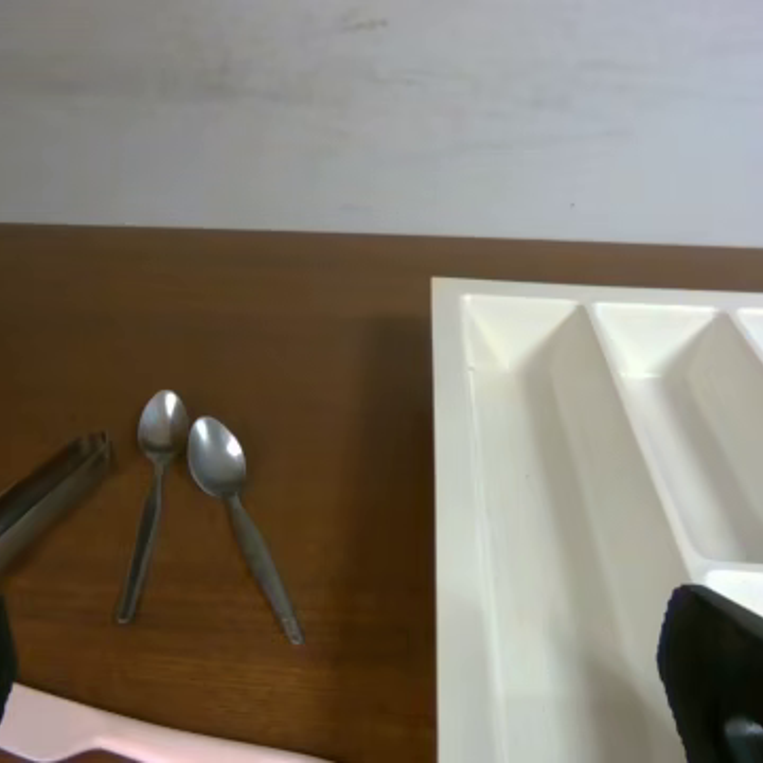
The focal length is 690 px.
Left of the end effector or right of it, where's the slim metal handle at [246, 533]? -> left
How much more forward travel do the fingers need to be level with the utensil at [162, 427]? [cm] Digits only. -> 25.7
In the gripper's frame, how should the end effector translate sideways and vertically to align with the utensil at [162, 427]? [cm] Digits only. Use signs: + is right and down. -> (-9.8, 11.5)
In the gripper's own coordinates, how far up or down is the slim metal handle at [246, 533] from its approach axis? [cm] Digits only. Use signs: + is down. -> 13.6
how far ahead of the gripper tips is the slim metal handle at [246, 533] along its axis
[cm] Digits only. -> 19.2
